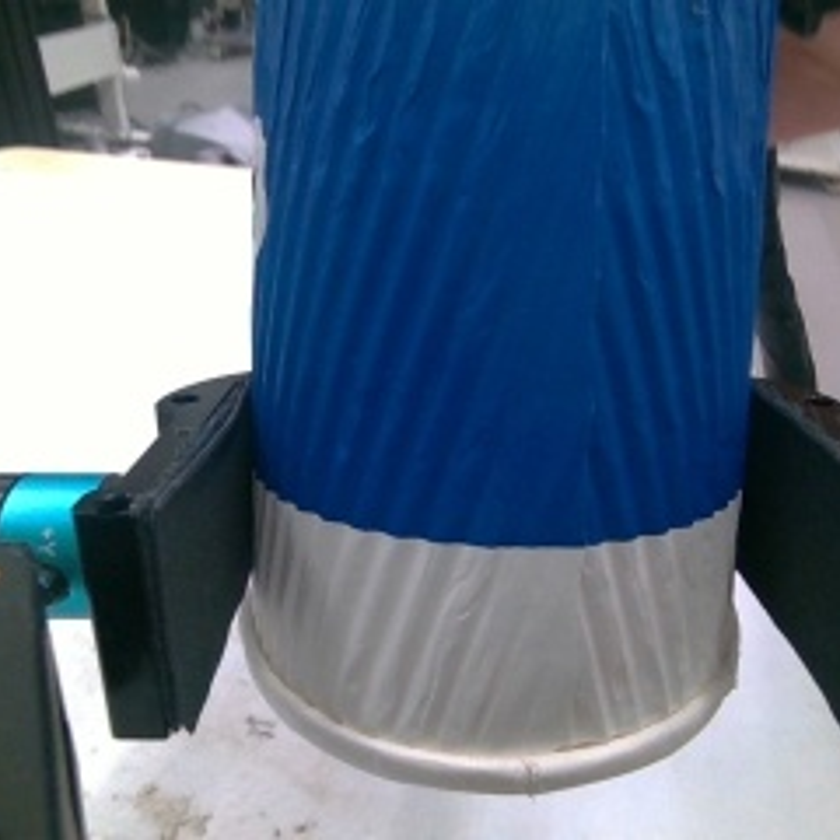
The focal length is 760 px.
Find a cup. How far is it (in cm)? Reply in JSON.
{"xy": [505, 351], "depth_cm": 7.3}
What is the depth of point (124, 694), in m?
0.076
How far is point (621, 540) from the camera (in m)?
0.077
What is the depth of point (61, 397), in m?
0.328
